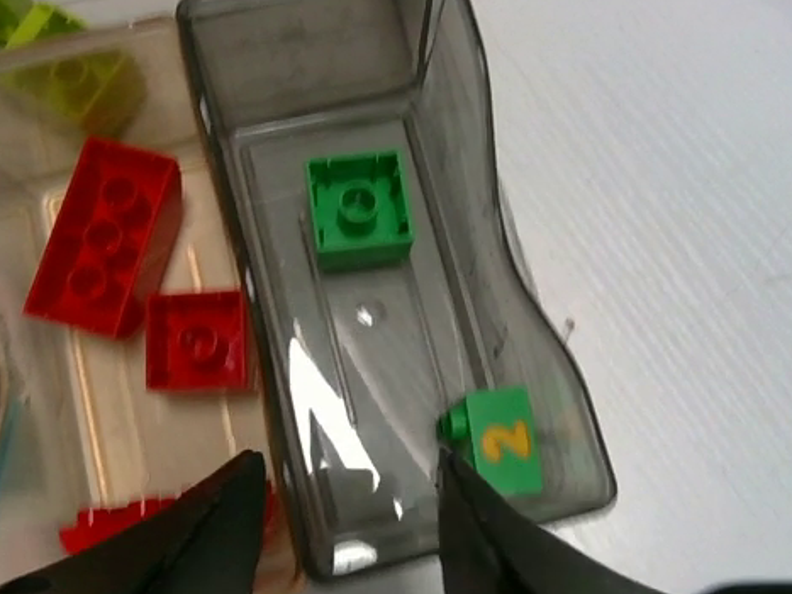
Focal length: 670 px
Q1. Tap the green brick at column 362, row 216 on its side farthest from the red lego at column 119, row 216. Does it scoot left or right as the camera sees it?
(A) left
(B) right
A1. (A) left

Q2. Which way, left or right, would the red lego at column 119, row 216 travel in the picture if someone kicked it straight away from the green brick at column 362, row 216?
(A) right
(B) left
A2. (B) left

